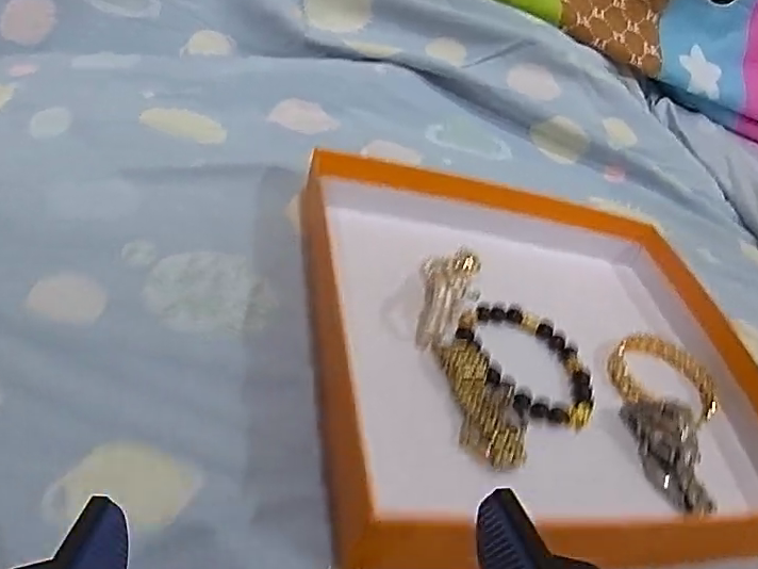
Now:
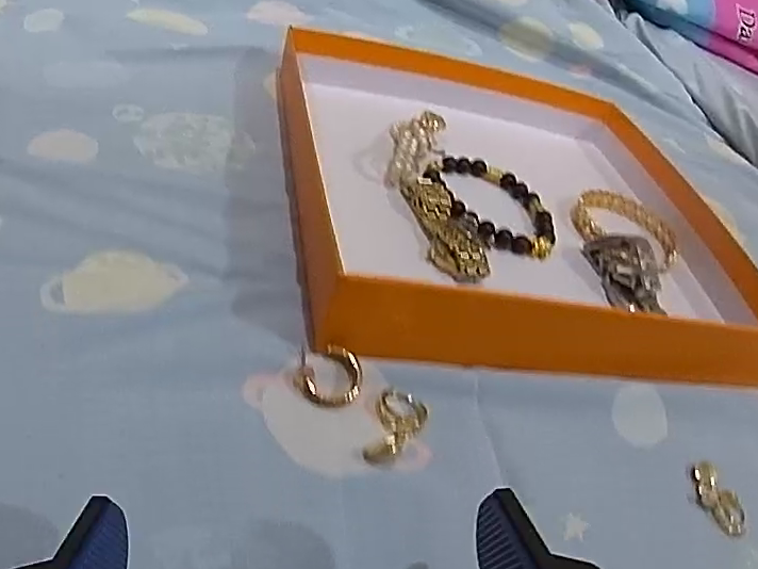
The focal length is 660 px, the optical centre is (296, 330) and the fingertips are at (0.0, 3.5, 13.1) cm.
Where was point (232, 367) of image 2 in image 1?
out of view
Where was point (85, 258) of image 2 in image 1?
[91, 452]
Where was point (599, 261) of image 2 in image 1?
[638, 428]
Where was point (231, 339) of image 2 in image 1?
[250, 560]
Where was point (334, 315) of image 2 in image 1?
[363, 547]
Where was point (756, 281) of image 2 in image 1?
out of view
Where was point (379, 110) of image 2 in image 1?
[409, 242]
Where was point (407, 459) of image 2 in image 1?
out of view
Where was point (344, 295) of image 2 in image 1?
[375, 531]
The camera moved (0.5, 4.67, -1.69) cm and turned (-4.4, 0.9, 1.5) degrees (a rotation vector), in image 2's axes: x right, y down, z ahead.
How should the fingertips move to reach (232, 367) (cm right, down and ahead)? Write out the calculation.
Match in image 1: out of view, so can't triangulate
Depth: about 18.4 cm
Right of the camera = (x - centre x) * depth / focal length = (232 - 296) * 18.4 / 660 = -1.8 cm
Down from the camera = (y - centre y) * depth / focal length = (367 - 330) * 18.4 / 660 = 1.0 cm
Offset = (right, down, depth) - fingertips = (-1.8, 1.0, 18.4) - (0.0, 3.5, 13.1) = (-1.8, -2.5, 5.3) cm
If I closed now, would that point be between the fingertips? no
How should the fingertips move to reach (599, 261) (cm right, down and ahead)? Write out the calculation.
Match in image 1: (638, 428)
Lens distortion: too large to triangulate
Depth: about 26.1 cm
Right of the camera: about 13.0 cm
Down from the camera: about -2.9 cm
Offset = (right, down, depth) - fingertips = (13.0, -2.9, 26.1) - (0.0, 3.5, 13.1) = (13.0, -6.4, 13.0) cm
If I closed now, would that point be between the fingertips? no
